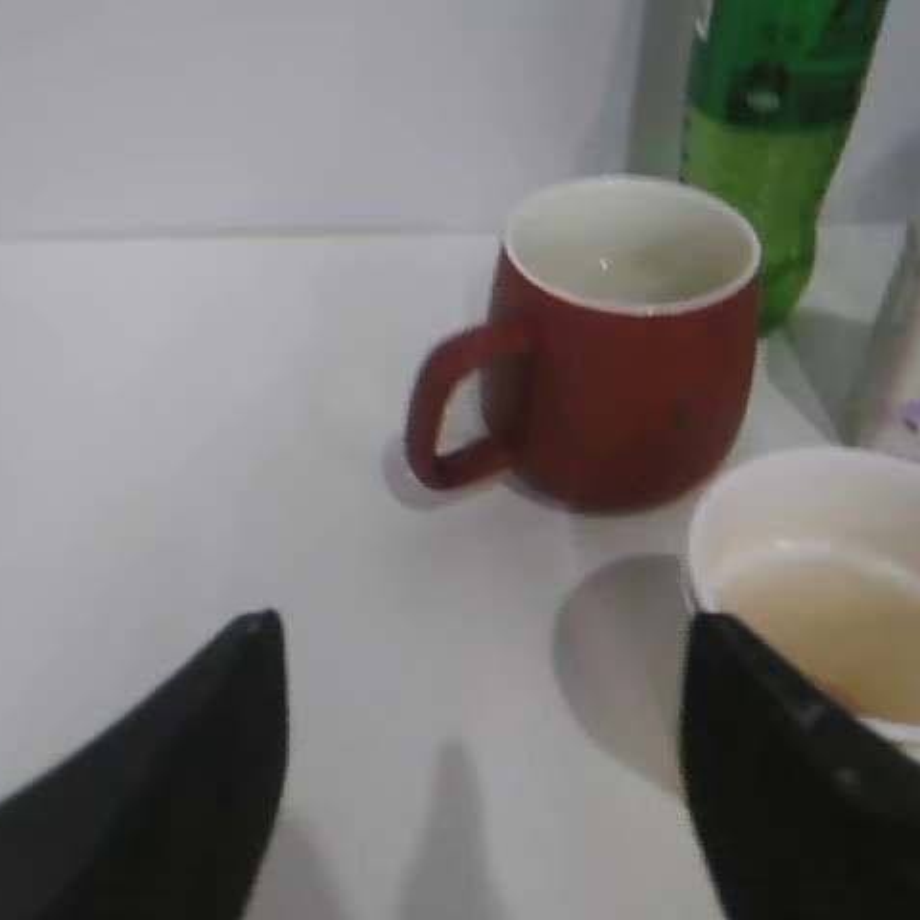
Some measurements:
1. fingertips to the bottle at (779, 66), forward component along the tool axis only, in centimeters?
22.6
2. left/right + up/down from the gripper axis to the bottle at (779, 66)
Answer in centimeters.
9.7 right, 7.5 up
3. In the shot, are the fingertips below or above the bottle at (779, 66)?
below
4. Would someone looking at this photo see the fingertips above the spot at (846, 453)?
no
